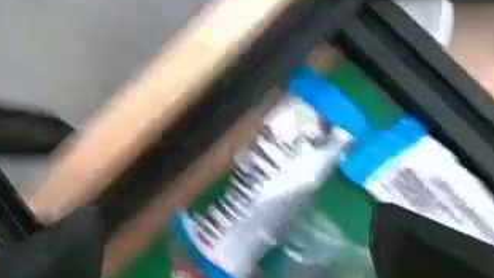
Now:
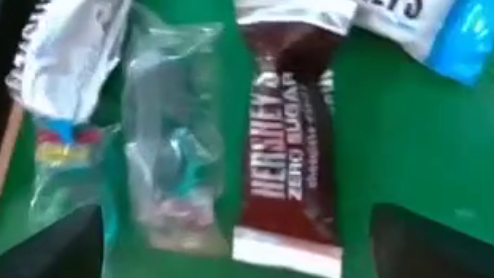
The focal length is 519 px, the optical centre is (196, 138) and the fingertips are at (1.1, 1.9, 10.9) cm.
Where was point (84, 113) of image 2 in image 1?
[245, 275]
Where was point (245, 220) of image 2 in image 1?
out of view
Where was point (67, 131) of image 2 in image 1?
out of view
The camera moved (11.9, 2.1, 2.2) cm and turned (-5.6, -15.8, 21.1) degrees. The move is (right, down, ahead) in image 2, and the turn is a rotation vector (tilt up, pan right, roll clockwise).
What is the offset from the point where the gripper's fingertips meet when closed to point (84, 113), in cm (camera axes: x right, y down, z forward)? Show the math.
Same point in image 1: (245, 275)
Lens distortion: small
With the camera's turn undone = (245, 275) rotated by (5.6, 15.8, -21.1) degrees = (433, 176)
Parallax in x = 433 - 84 = 349 px
Pixels from centre = 433 - 196 = 237 px
Depth = (focal length * move right - pixels from centre * move ahead) / parallax = (519 * 11.9 - 237 * 2.2) / 349 = (6176.1 - 521.4) / 349 = 5654.7 / 349 = 16.2 cm
Right of the camera = (x - centre x) * depth / focal length = (84 - 196) * 16.2 / 519 = -3.5 cm
Down from the camera = (y - centre y) * depth / focal length = (113 - 138) * 16.2 / 519 = -0.8 cm
Offset = (right, down, depth) - fingertips = (-3.5, -0.8, 16.2) - (1.1, 1.9, 10.9) = (-4.6, -2.7, 5.3) cm
Between the fingers? no
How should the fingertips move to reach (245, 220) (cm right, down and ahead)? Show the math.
Same point in image 1: out of view, so can't triangulate
Depth by eye: about 15.3 cm
Right of the camera = (x - centre x) * depth / focal length = (245 - 196) * 15.3 / 519 = 1.4 cm
Down from the camera = (y - centre y) * depth / focal length = (220 - 138) * 15.3 / 519 = 2.4 cm
Offset = (right, down, depth) - fingertips = (1.4, 2.4, 15.3) - (1.1, 1.9, 10.9) = (0.3, 0.5, 4.4) cm
Between the fingers? no
